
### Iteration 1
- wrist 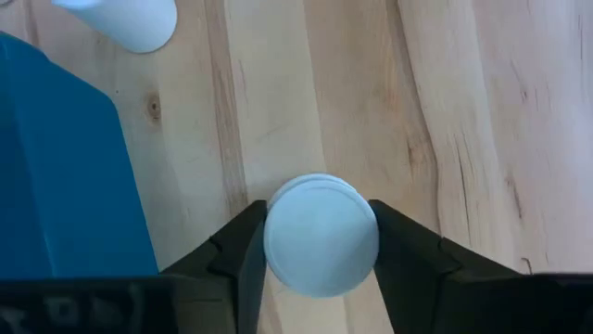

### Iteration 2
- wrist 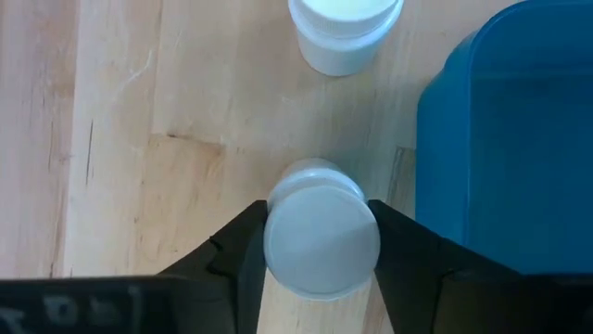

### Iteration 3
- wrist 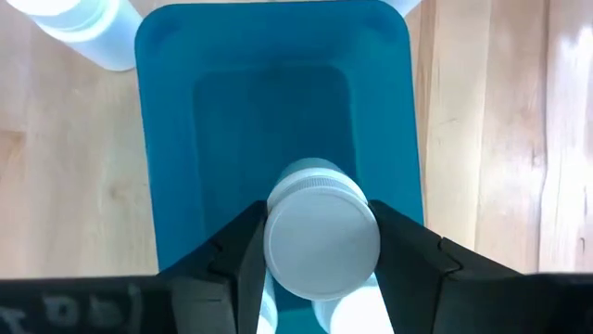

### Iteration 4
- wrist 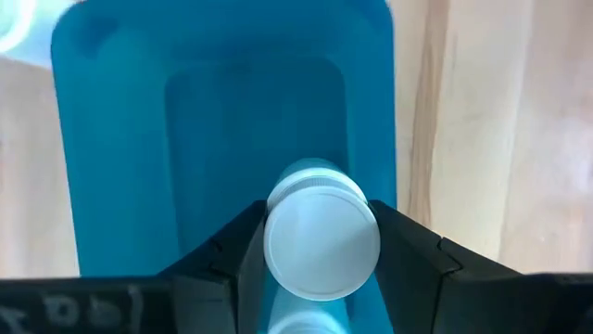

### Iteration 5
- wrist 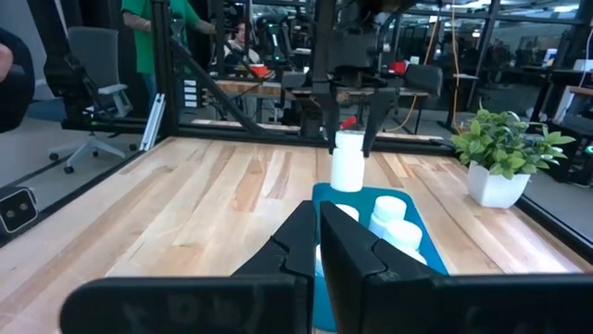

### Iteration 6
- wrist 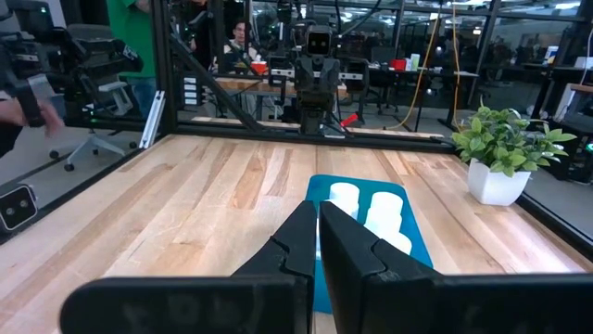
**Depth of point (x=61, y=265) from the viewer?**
around 0.321 metres

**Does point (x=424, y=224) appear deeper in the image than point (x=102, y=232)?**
yes

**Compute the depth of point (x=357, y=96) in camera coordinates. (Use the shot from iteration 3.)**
around 0.209 metres

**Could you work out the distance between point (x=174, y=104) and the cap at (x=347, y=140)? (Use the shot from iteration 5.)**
around 0.541 metres

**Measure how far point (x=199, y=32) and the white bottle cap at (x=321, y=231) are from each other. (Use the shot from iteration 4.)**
around 0.128 metres

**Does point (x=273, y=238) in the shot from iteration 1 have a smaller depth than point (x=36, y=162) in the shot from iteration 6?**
yes

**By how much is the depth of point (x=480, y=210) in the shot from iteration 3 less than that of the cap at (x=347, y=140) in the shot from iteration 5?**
0.136 metres

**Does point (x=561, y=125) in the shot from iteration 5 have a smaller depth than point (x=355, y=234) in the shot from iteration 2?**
no

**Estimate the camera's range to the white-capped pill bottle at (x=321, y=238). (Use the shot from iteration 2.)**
around 0.090 metres

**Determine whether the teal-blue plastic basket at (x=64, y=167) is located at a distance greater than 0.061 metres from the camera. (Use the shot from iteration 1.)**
yes

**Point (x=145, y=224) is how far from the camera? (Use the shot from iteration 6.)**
around 0.403 metres

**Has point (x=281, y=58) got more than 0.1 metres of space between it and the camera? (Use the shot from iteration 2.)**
yes

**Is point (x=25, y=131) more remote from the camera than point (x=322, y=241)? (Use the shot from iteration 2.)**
yes

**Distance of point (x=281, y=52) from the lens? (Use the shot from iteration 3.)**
around 0.193 metres

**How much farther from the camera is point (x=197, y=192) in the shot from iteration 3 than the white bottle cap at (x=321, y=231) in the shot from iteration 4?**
0.107 metres

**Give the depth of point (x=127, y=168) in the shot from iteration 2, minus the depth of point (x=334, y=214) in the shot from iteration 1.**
0.078 metres

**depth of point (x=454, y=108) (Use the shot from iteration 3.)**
around 0.221 metres

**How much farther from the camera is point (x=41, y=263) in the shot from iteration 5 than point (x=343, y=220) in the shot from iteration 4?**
0.237 metres

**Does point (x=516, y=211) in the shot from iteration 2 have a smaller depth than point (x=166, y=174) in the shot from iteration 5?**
yes

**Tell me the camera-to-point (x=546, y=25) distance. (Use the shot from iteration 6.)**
around 3.735 metres

